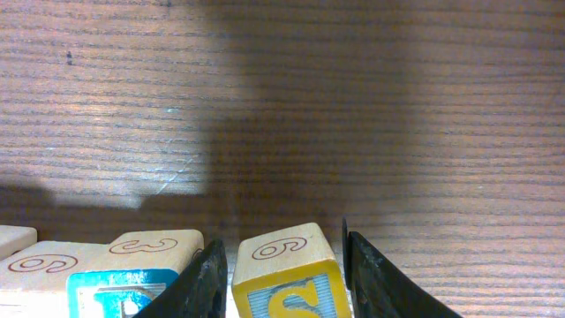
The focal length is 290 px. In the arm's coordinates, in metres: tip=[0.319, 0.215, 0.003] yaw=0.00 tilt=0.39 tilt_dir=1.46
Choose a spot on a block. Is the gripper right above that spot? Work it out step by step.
Block: pixel (287, 282)
Spot straight below the gripper: (279, 263)
Error right in the picture ≈ 0.001 m
Error up in the picture ≈ 0.003 m
Picture right, in the arm's axes = (cos(yaw), sin(yaw)) = (cos(0.00), sin(0.00)) = (1.000, 0.000)
Picture up, in the arm's axes = (-sin(yaw), cos(yaw)) = (0.000, 1.000)
Move = error right × picture right + error up × picture up = 0.001 × (1.000, 0.000) + 0.003 × (0.000, 1.000) = (0.001, 0.003) m
Target = tip + move = (0.319, 0.215) + (0.001, 0.003) = (0.320, 0.218) m
Distance to move = √(0.001² + 0.003²) = 0.003 m
Lined up (within 0.02 m)? 0.003 < 0.02, so yes
